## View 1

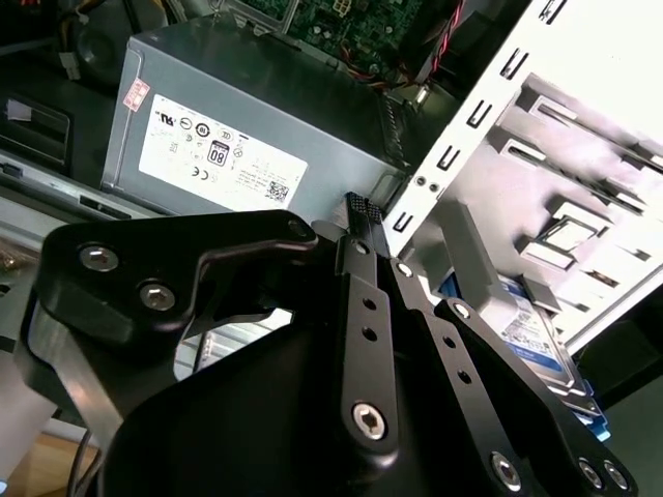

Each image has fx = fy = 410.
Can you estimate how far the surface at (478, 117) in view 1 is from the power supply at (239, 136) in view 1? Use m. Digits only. 0.108
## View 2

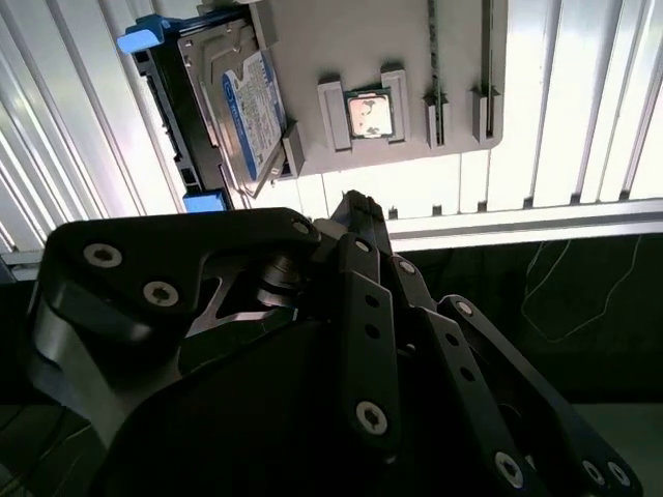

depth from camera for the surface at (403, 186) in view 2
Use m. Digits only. 0.362
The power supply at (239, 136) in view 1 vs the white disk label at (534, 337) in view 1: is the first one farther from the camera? No
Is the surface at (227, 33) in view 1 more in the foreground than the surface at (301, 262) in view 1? No
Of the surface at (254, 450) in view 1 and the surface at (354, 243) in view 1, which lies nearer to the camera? surface at (254, 450) in view 1
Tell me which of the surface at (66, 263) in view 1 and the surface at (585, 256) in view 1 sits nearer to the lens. surface at (66, 263) in view 1
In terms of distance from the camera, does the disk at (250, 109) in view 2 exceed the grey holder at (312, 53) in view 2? No
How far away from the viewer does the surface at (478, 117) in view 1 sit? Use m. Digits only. 0.170
